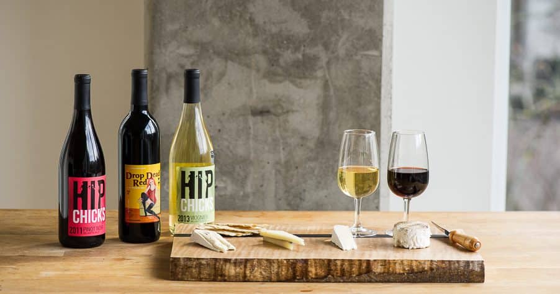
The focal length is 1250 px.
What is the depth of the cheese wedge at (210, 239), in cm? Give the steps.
Edge pixels: (192, 232), (235, 249)
Actual span ≈ 7.7 cm
Span in the image = √((235 - 192)² + (249 - 232)²) = 46 px
Distance from the camera = focal length × actual span / span in the image = 1250 × 7.7 / 46 = 209.2 cm
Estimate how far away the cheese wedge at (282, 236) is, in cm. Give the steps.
Edge pixels: (260, 231), (304, 240)
Actual span ≈ 7.5 cm
Span in the image = √((304 - 260)² + (240 - 231)²) = 45 px
Distance from the camera = focal length × actual span / span in the image = 1250 × 7.5 / 45 = 208.3 cm
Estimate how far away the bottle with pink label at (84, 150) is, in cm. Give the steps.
Edge pixels: (82, 73), (81, 248)
Actual span ≈ 29.7 cm
Span in the image = √((82 - 81)² + (248 - 73)²) = 175 px
Distance from the camera = focal length × actual span / span in the image = 1250 × 29.7 / 175 = 212.1 cm
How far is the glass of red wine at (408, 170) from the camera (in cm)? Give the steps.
Edge pixels: (407, 130), (407, 221)
Actual span ≈ 15.5 cm
Span in the image = 221 - 130 = 91 px
Distance from the camera = focal length × actual span / span in the image = 1250 × 15.5 / 91 = 212.9 cm
